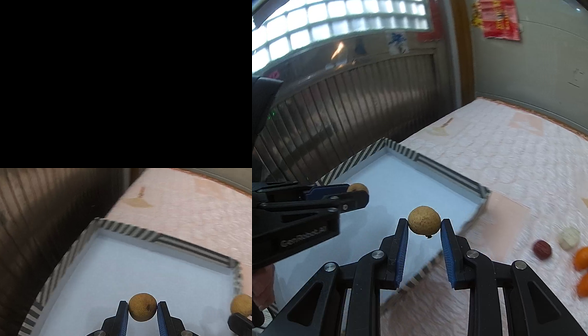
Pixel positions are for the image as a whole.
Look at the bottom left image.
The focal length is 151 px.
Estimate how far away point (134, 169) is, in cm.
59.5
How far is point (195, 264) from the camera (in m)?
0.214
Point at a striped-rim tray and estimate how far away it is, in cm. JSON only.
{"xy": [134, 231], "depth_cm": 20.8}
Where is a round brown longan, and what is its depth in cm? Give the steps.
Position in the image: (142, 309)
Opposite edges: (142, 292), (142, 322)
Size in pixels = 322 - 292 = 30 px
Actual size: about 2.3 cm
Depth = focal length * actual size / size in pixels = 151 * 2.3 / 30 = 11.6 cm
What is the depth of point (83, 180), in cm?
34.7
